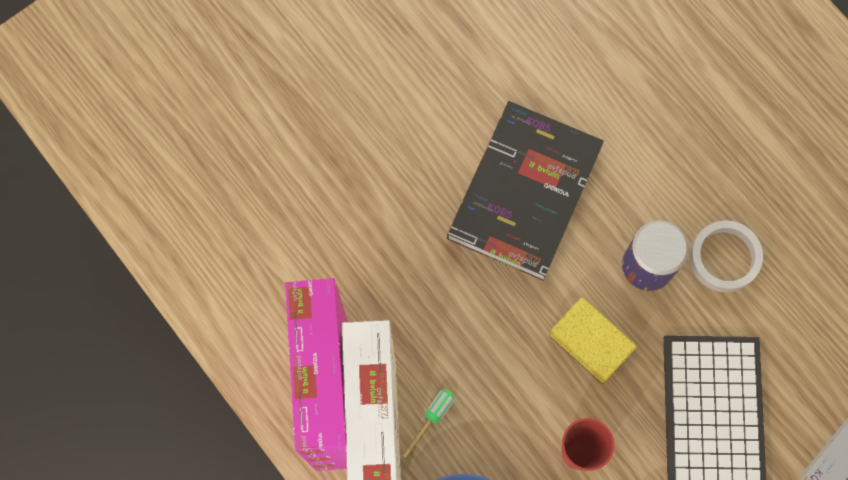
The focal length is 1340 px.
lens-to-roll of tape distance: 1.9 m.
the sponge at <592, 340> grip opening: 0.1 m.
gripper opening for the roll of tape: 0.1 m.
